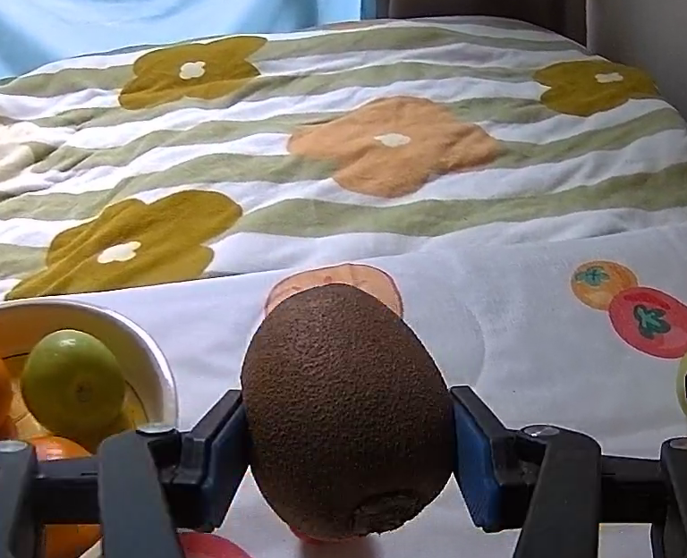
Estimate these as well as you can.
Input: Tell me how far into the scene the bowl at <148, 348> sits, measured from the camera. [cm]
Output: 32.7 cm
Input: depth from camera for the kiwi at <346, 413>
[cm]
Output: 12.9 cm
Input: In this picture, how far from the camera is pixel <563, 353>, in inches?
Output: 14.1 in
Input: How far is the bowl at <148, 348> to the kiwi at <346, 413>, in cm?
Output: 22.2 cm
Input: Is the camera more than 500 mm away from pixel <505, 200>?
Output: yes
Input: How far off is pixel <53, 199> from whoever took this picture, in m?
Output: 0.896 m
